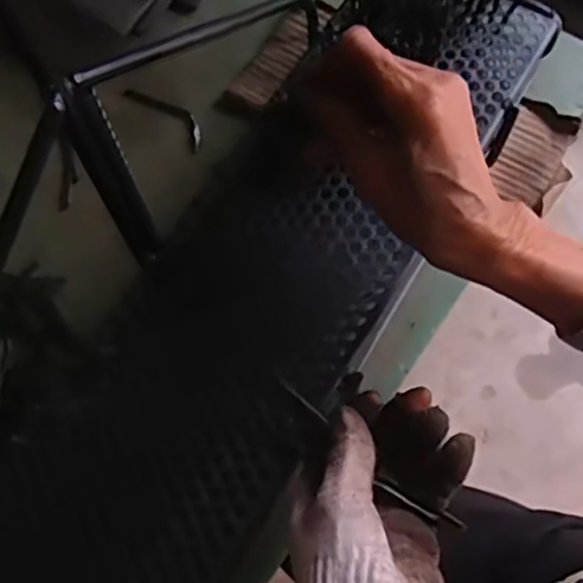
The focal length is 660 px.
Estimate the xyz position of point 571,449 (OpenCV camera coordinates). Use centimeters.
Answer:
(43.9, 24.8, 104.0)

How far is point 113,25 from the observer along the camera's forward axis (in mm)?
520

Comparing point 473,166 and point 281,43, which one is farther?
point 281,43

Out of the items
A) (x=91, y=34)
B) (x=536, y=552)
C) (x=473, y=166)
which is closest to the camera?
(x=473, y=166)

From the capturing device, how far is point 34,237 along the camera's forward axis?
1.653 feet

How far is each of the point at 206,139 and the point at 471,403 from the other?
2.250 ft

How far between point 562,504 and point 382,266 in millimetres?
791

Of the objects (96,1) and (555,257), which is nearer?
(555,257)

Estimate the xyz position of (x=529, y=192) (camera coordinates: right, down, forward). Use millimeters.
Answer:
(184, -76, 517)

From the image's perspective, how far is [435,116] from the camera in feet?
1.00

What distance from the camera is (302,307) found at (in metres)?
0.42

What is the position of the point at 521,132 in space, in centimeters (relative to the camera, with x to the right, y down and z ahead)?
(18.6, -12.9, 54.1)

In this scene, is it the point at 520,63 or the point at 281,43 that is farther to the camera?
the point at 281,43

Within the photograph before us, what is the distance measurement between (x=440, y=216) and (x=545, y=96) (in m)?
0.30

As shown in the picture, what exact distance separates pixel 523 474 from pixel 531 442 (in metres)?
0.05

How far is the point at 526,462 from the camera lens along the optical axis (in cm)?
103.2

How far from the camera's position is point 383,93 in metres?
0.31

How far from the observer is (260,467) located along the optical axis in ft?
1.20

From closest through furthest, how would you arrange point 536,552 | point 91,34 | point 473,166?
point 473,166, point 536,552, point 91,34

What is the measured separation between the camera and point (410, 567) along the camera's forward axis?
1.008ft

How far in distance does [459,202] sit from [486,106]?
164mm

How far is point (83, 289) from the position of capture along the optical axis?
1.587 ft

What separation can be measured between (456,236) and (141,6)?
0.34m
